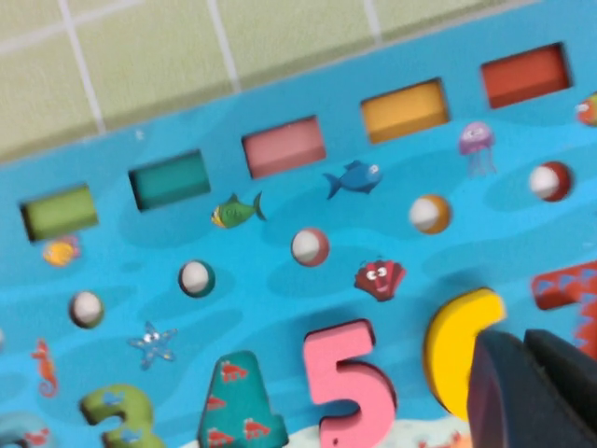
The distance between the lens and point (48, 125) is 20.5cm.
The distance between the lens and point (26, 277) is 20.1cm.
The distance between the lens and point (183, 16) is 19.9cm.
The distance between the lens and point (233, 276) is 19.4cm.
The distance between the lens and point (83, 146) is 19.7cm.
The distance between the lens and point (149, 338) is 19.9cm.
